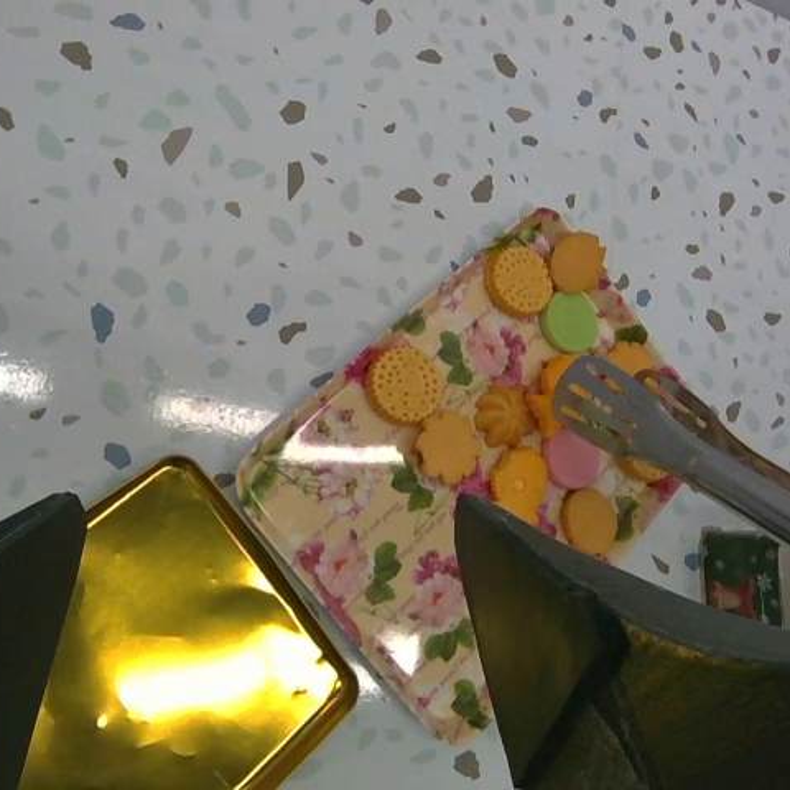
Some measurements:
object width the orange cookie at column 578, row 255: 3.7 centimetres
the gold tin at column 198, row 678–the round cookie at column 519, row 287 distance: 30.7 centimetres
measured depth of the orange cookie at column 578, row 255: 42.5 centimetres
